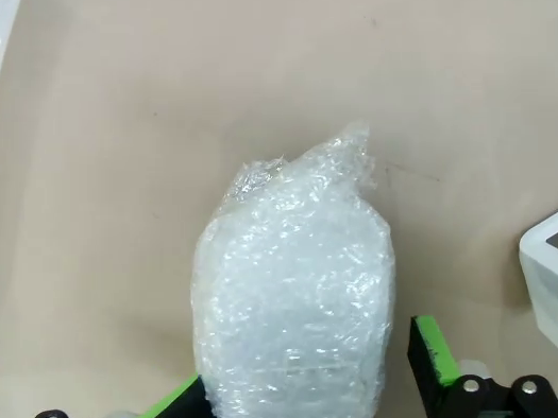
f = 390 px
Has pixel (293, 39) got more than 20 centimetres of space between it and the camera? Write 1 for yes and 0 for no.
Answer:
0
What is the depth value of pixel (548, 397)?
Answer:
7.6 centimetres.
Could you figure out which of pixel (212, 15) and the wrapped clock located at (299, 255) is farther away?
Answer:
Pixel (212, 15).
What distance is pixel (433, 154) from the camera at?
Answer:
16.0 centimetres.
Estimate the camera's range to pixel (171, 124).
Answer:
16.7 centimetres.
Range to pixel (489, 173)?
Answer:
15.9 centimetres.
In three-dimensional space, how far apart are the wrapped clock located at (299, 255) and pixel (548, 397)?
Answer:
8.3 centimetres.
